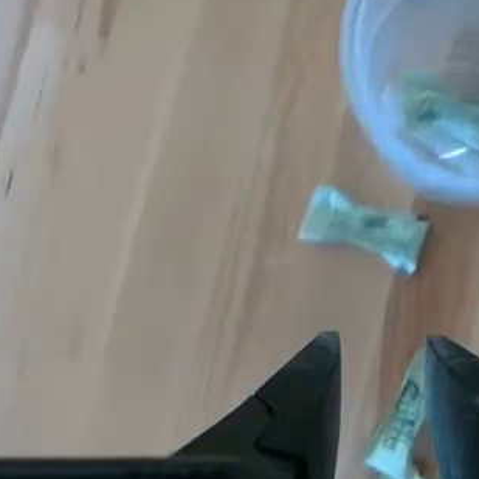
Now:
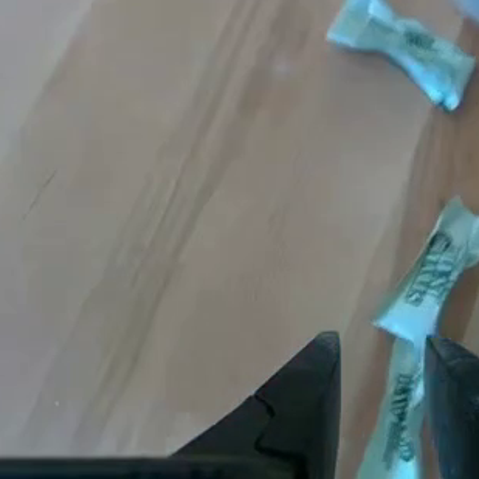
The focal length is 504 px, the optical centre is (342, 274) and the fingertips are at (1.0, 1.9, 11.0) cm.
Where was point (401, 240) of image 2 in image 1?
[379, 390]
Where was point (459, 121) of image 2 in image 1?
[419, 282]
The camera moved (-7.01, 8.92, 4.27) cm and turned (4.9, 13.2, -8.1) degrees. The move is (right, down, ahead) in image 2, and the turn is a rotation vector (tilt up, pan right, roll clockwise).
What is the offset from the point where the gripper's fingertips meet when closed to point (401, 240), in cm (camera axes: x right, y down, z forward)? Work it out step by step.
Same point in image 1: (379, 390)
Lens distortion: small
Corrected for the turn = (379, 390) rotated by (-4.9, -13.2, 8.1) degrees = (241, 434)
Disparity in y = 434 − 240 = 194 px
Pixels from centre = 434 − 274 = 160 px
Depth = (focal length × move down − pixels from centre × move ahead) ÷ disparity = (504 × 8.92 − 160 × 4.27) ÷ 194 = (4495.68 − 683.2) ÷ 194 = 3812.48 ÷ 194 = 19.7 cm
Right of the camera = (x − centre x) × depth ÷ focal length = (401 − 342) × 19.7 ÷ 504 = 2.3 cm
Down from the camera = (y − centre y) × depth ÷ focal length = (240 − 274) × 19.7 ÷ 504 = -1.3 cm
Offset = (right, down, depth) − fingertips = (2.3, -1.3, 19.7) − (1.0, 1.9, 11.0) = (1.3, -3.2, 8.7) cm
Between the fingers? no
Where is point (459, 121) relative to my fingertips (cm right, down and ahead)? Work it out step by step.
Same point in image 1: (419, 282)
Lens distortion: small
Corrected for the turn = (419, 282) rotated by (-4.9, -13.2, 8.1) degrees = (298, 328)
Disparity in y = 328 − 121 = 207 px
Pixels from centre = 328 − 274 = 54 px
Depth = (focal length × move down − pixels from centre × move ahead) ÷ disparity = (504 × 8.92 − 54 × 4.27) ÷ 207 = (4495.68 − 230.58) ÷ 207 = 4265.1 ÷ 207 = 20.6 cm
Right of the camera = (x − centre x) × depth ÷ focal length = (459 − 342) × 20.6 ÷ 504 = 4.8 cm
Down from the camera = (y − centre y) × depth ÷ focal length = (121 − 274) × 20.6 ÷ 504 = -6.3 cm
Offset = (right, down, depth) − fingertips = (4.8, -6.3, 20.6) − (1.0, 1.9, 11.0) = (3.8, -8.2, 9.6) cm
Between the fingers? no
